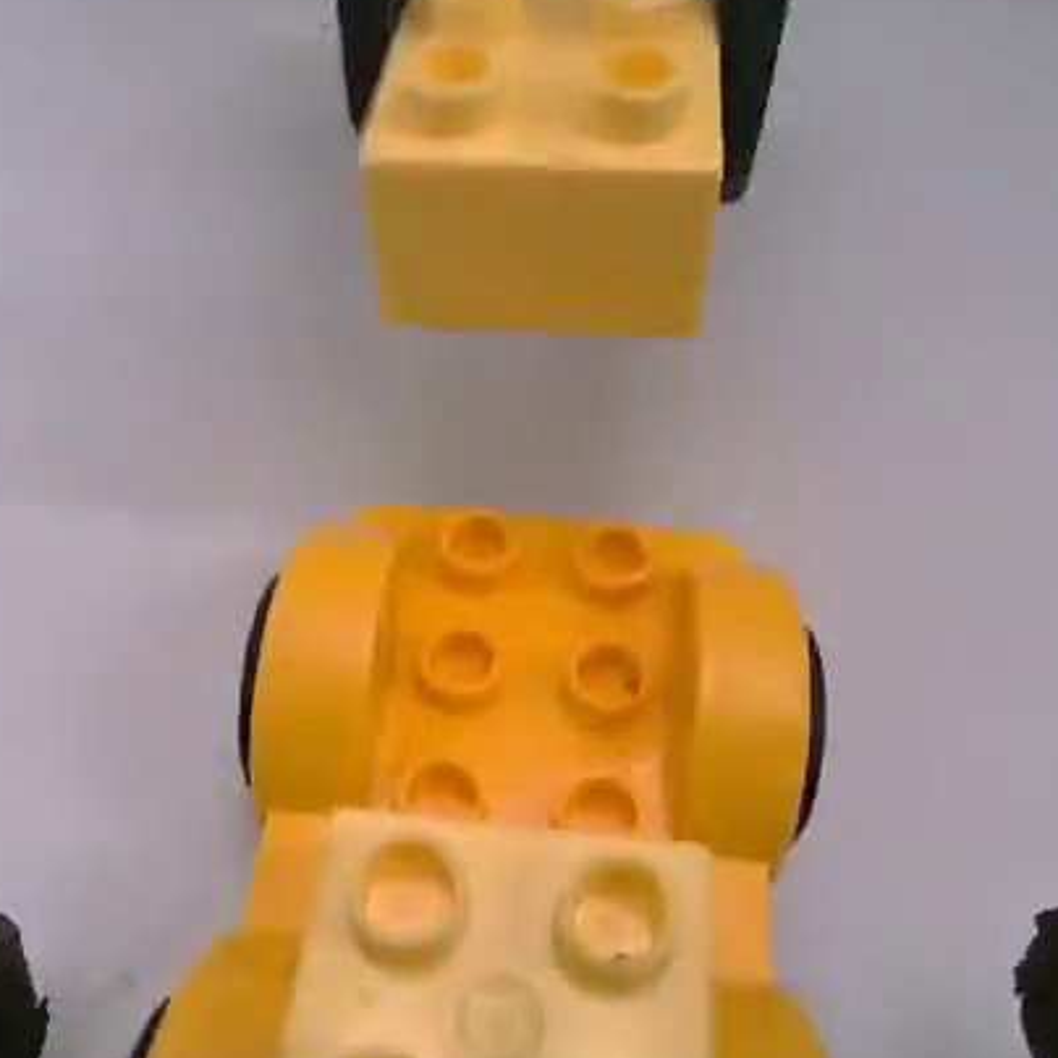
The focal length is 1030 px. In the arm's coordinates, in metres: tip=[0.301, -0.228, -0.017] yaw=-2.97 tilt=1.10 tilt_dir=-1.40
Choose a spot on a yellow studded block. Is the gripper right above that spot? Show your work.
Yellow studded block: pixel (543, 124)
Going straight down, the gripper lands at: (533, 970)
Gap right in the picture: about 0.002 m
Gap up in the picture: about 0.059 m
Picture right, in the arm's axes = (cos(yaw), sin(yaw)) = (cos(-2.97), sin(-2.97)) = (-0.985, -0.171)
Picture up, in the arm's axes = (-sin(yaw), cos(yaw)) = (0.171, -0.985)
Move = gap right * picture right + gap up * picture up = 0.002 * (-0.985, -0.171) + 0.059 * (0.171, -0.985) = (0.008, -0.058) m
Target = tip + move = (0.301, -0.228) + (0.008, -0.058) = (0.309, -0.286) m
Distance to move = sqrt(0.008^2 + (-0.058)^2) = 0.059 m
Lined up (within 0.02 m)? 0.059 >= 0.02, so no
